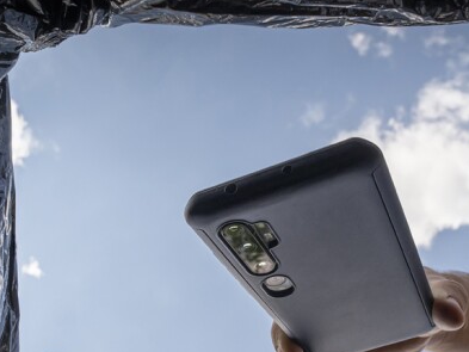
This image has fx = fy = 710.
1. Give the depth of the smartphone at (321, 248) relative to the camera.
0.319 meters.
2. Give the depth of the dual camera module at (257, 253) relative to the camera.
0.321 meters.
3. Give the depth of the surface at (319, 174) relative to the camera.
0.282 meters.
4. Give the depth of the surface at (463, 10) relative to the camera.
0.296 meters.
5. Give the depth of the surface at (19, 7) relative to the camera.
0.270 meters.
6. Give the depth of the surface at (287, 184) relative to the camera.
0.284 meters.
